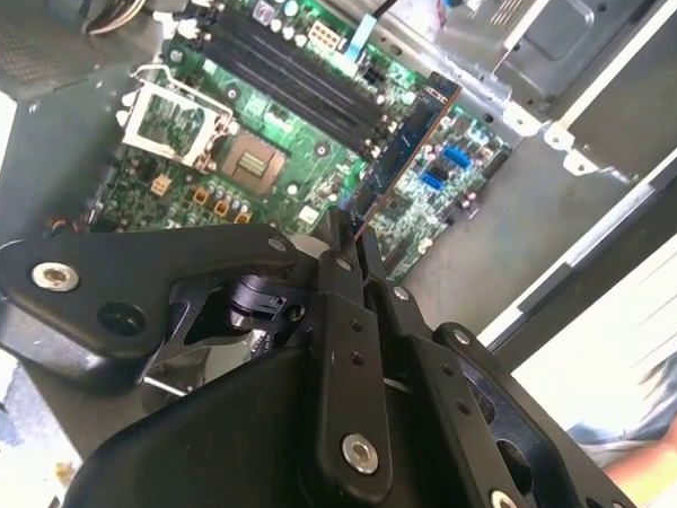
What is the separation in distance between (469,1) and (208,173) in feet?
0.695

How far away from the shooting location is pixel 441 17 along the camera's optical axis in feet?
0.984

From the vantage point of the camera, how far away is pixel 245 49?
0.960 ft

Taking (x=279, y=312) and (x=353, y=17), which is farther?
(x=353, y=17)

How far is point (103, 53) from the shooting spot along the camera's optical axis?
0.268 meters

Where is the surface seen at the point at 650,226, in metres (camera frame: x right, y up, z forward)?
(0.133, 0.012, 0.191)

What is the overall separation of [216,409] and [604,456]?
1.032 metres

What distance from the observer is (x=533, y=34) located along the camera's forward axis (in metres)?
0.305

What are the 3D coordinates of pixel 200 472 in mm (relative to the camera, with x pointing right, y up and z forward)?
(-18, -28, 57)

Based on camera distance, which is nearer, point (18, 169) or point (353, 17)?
point (18, 169)

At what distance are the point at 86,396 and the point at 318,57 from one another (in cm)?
27.6

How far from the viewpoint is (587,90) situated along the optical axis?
0.600 feet

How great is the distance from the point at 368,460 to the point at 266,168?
0.973 feet

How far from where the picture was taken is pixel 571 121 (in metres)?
0.188

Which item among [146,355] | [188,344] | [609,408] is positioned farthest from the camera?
[609,408]

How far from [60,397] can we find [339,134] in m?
0.282

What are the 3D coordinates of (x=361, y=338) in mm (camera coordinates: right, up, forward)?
(5, -17, 89)

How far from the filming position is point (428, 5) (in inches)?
11.70

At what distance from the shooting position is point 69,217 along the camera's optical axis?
0.319 m

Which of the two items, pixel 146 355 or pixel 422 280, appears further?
pixel 422 280

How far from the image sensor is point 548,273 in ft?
0.692

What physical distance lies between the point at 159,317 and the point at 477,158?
301 mm

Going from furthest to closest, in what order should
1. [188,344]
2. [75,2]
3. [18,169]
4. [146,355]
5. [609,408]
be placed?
1. [609,408]
2. [75,2]
3. [18,169]
4. [188,344]
5. [146,355]
